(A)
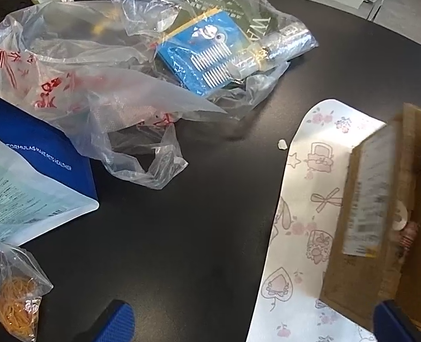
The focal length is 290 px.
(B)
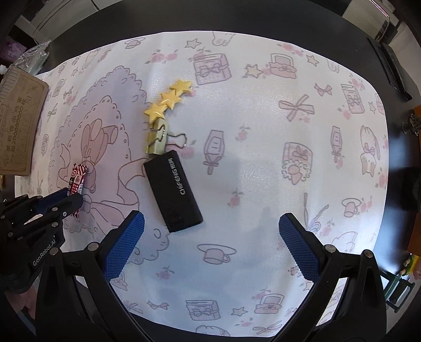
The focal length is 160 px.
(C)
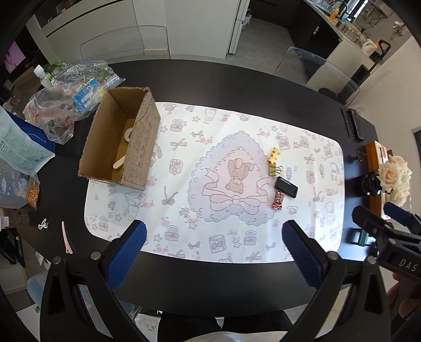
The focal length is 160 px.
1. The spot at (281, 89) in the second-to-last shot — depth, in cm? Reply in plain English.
15.3 cm.
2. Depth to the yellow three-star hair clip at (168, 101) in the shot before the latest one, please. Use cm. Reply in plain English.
Estimated at 15.9 cm.
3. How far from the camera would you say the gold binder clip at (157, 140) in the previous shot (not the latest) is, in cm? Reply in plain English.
The depth is 15.4 cm.
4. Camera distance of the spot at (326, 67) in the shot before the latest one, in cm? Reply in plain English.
Estimated at 14.9 cm.
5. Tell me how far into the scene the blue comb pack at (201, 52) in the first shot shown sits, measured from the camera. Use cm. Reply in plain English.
Close to 34.6 cm.
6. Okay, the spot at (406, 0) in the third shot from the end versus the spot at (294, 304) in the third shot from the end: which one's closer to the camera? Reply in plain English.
The spot at (294, 304) in the third shot from the end is closest.
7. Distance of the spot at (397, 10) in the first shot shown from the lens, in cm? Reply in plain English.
Around 130.4 cm.
